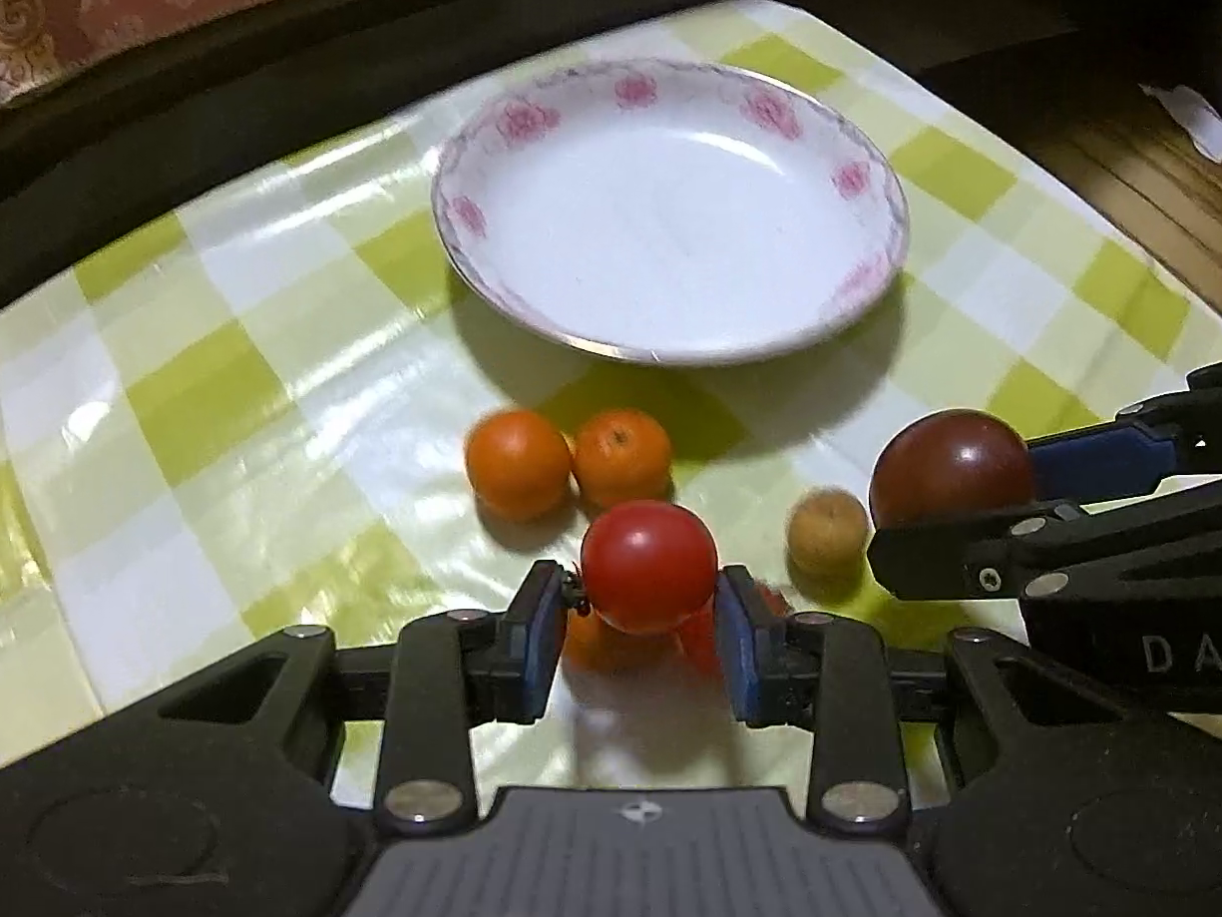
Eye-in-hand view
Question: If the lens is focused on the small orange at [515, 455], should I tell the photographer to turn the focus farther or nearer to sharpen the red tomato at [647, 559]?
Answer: Nearer.

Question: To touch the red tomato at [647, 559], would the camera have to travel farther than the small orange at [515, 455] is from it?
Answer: No.

